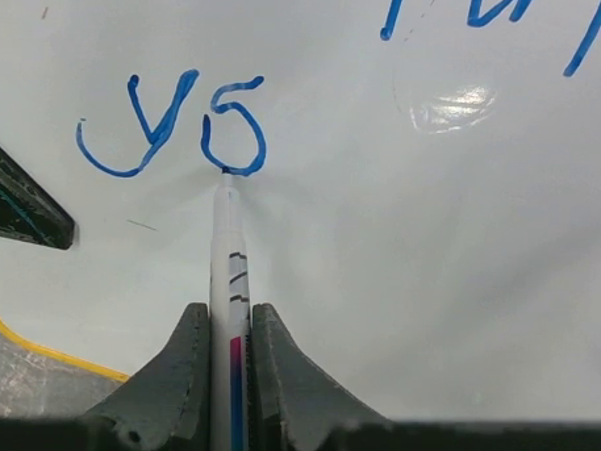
Prompt: How much deeper does the point at column 470, row 371 sit in the image than the point at column 489, row 241?
A. 1.6 inches B. 3.5 inches C. 0.8 inches D. 0.4 inches
Response: A

Prompt: please estimate depth for the point at column 404, row 100
A. 10.8 inches B. 6.3 inches
Response: B

Prompt: How far from the point at column 404, row 100 is the point at column 537, row 147?
A. 0.7 inches B. 1.5 inches
Response: B

Prompt: camera to the point at column 483, row 214 distance pls
A. 12.6 inches B. 4.0 inches C. 7.1 inches D. 2.2 inches
Response: C

Prompt: Under 3 inches from the camera, the point at column 537, row 147?
A. No B. Yes
Response: A

